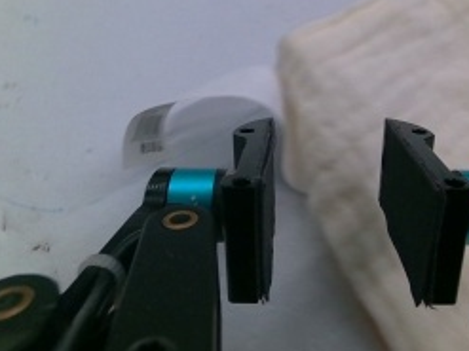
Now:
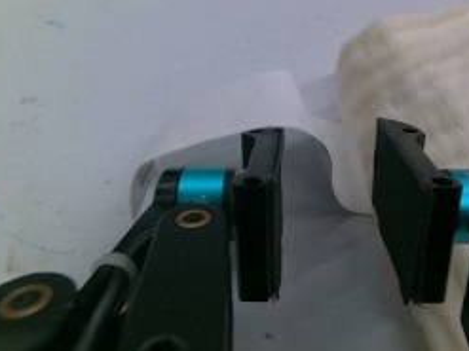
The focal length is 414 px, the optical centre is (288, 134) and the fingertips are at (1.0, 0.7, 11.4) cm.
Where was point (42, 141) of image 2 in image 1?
[26, 119]
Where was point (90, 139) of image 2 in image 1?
[71, 116]
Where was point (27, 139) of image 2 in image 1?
[12, 118]
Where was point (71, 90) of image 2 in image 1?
[49, 75]
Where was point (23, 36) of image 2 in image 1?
[1, 31]
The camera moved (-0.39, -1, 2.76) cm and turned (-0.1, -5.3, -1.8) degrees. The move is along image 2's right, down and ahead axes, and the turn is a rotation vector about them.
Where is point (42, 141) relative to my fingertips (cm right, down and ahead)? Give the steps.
Match in image 1: (26, 119)
Lens distortion: small
Corrected for the turn = (26, 119) rotated by (0.1, 5.3, 1.8) degrees = (77, 112)
Shift in x = 77 - 42 = 35 px
Pixels from centre = 77 - 288 = -211 px
Depth = (focal length · move right - pixels from centre · move ahead) / shift = (414 · (-0.39) - (-211) · 2.76) / 35 = (-161.46 - (-582.36)) / 35 = 420.9 / 35 = 12.0 cm
Right of the camera = (x - centre x) · depth / focal length = (42 - 288) · 12.0 / 414 = -7.1 cm
Down from the camera = (y - centre y) · depth / focal length = (141 - 134) · 12.0 / 414 = 0.2 cm
Offset = (right, down, depth) - fingertips = (-7.1, 0.2, 12.0) - (1.0, 0.7, 11.4) = (-8.1, -0.5, 0.6) cm
Is that point where the fingertips would close? no
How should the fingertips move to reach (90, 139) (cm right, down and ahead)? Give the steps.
Match in image 1: (71, 116)
Lens distortion: small
Corrected for the turn = (71, 116) rotated by (0.1, 5.3, 1.8) degrees = (118, 110)
Shift in y = 110 - 139 = -29 px
Pixels from centre = 110 - 134 = -24 px
Depth = (focal length · move down - pixels from centre · move ahead) / shift = (414 · (-1) - (-24) · 2.76) / (-29) = (-414 - (-66.24)) / (-29) = -347.76 / (-29) = 12.0 cm
Right of the camera = (x - centre x) · depth / focal length = (90 - 288) · 12.0 / 414 = -5.7 cm
Down from the camera = (y - centre y) · depth / focal length = (139 - 134) · 12.0 / 414 = 0.1 cm
Offset = (right, down, depth) - fingertips = (-5.7, 0.1, 12.0) - (1.0, 0.7, 11.4) = (-6.7, -0.6, 0.6) cm
Is that point where the fingertips would close? no
